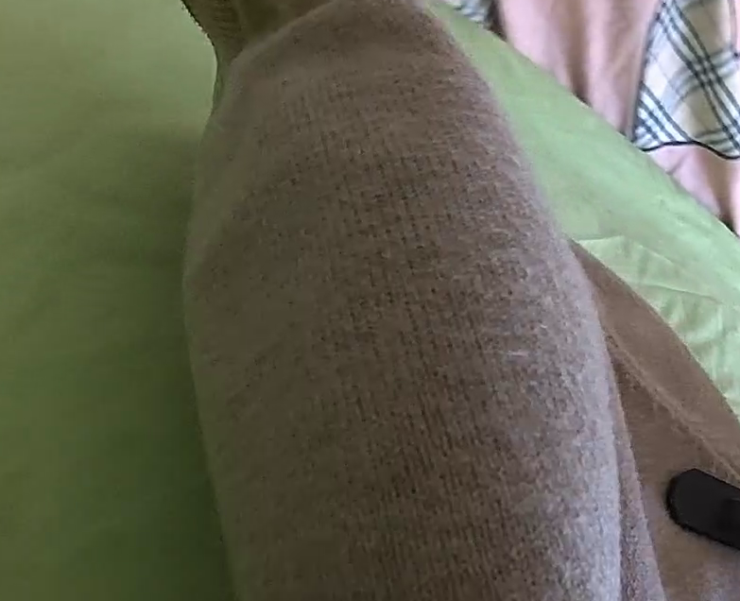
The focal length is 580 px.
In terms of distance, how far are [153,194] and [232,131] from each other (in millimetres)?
104

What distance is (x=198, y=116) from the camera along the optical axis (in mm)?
246

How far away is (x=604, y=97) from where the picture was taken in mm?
498

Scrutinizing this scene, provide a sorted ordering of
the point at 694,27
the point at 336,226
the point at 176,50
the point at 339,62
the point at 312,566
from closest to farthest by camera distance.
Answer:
1. the point at 312,566
2. the point at 336,226
3. the point at 339,62
4. the point at 176,50
5. the point at 694,27

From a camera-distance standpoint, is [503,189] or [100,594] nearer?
[503,189]

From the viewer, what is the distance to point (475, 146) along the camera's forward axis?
0.104 meters

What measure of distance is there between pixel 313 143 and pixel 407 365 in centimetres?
4.7

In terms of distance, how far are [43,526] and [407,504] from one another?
0.361 feet

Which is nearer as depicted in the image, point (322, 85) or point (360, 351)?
point (360, 351)

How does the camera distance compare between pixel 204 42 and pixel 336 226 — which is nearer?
pixel 336 226

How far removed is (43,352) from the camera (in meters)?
0.156

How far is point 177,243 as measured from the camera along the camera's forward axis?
20.7 centimetres

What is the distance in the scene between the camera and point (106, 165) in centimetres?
20.6

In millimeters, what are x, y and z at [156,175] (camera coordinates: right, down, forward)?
(-84, -52, 217)

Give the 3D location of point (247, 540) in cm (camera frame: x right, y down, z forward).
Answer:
(-2.0, 3.6, 8.5)

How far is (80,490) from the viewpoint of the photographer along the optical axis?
14.0cm

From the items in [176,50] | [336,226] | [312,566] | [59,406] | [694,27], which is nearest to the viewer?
[312,566]

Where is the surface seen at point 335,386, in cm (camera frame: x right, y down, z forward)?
(-0.5, 1.2, 8.4)

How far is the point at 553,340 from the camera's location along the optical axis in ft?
0.290

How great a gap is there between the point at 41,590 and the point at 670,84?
1.929ft

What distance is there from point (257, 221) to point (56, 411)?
0.094 metres

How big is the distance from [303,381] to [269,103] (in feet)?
0.207

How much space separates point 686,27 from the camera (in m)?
0.436
